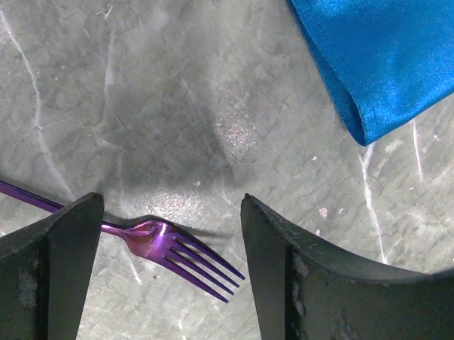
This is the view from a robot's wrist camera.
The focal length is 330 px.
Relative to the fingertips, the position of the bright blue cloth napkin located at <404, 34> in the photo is higher.
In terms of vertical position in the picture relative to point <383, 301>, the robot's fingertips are further up.
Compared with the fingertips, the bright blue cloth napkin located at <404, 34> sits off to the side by 9.9 centimetres right.
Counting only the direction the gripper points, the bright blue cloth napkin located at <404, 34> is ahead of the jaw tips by 4.8 centimetres.
